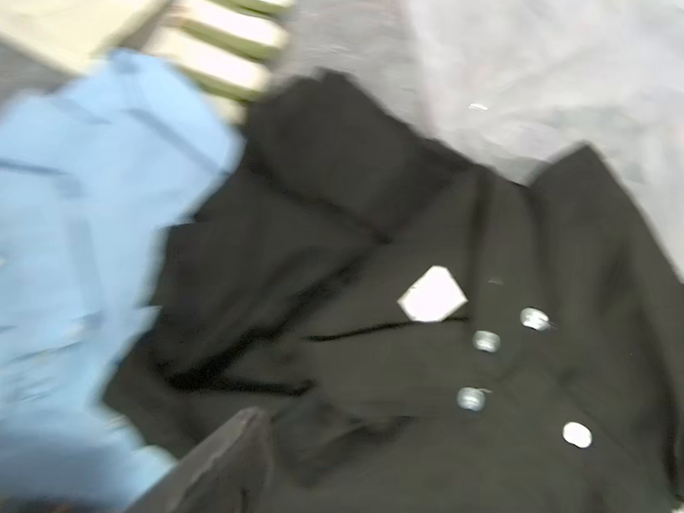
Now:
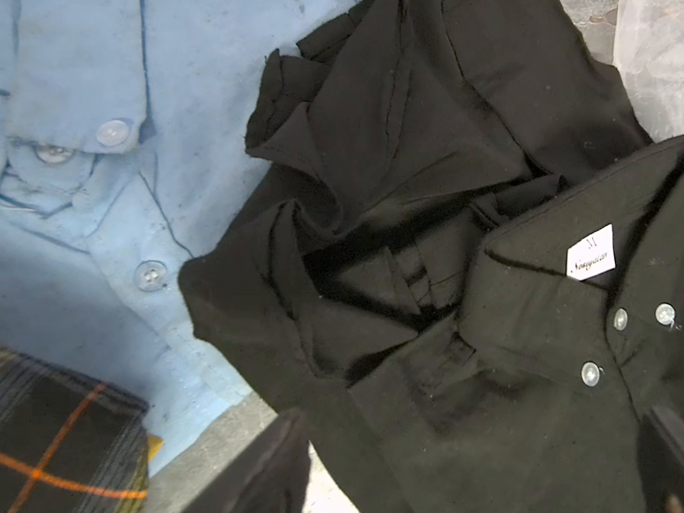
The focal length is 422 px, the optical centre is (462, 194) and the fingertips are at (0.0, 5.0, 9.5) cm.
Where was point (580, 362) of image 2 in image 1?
[454, 391]
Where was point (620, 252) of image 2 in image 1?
[464, 283]
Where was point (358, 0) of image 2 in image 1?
[225, 175]
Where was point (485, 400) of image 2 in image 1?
[355, 450]
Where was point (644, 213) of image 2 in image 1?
[468, 244]
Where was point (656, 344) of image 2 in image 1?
[537, 349]
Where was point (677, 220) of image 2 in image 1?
[499, 235]
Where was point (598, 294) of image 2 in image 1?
[456, 325]
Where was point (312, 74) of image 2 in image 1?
[193, 234]
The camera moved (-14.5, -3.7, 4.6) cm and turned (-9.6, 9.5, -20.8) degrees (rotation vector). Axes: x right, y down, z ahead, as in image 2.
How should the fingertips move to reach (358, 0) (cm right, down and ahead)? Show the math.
Same point in image 1: (225, 175)
Lens distortion: small
Corrected for the turn = (225, 175) rotated by (9.6, -9.5, 20.8) degrees = (152, -14)
Shift in x = 152 − 358 = -206 px
Pixels from centre = 152 − 462 = -310 px
Depth = (focal length × move right − pixels from centre × move ahead) / shift = (422 × (-14.5) − (-310) × 4.6) / (-206) = (-6119 − (-1426)) / (-206) = -4693 / (-206) = 22.8 cm
Right of the camera ≈ -5.6 cm
Down from the camera ≈ -9.8 cm
From the fingertips = (right, down, depth) − fingertips = (-5.6, -9.8, 22.8) − (0.0, 5.0, 9.5) = (-5.6, -14.8, 13.3) cm
Is that point where the fingertips would close? no
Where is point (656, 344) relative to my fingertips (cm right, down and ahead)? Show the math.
Same point in image 1: (537, 349)
Lens distortion: small
Corrected for the turn = (537, 349) rotated by (9.6, -9.5, 20.8) degrees = (422, 277)
Shift in x = 422 − 656 = -234 px
Pixels from centre = 422 − 462 = -40 px
Depth = (focal length × move right − pixels from centre × move ahead) / shift = (422 × (-14.5) − (-40) × 4.6) / (-234) = (-6119 − (-184)) / (-234) = -5935 / (-234) = 25.4 cm
Right of the camera ≈ 11.7 cm
Down from the camera ≈ 8.5 cm
From the fingertips = (right, down, depth) − fingertips = (11.7, 8.5, 25.4) − (0.0, 5.0, 9.5) = (11.7, 3.5, 15.9) cm
Is that point where the fingertips would close? no
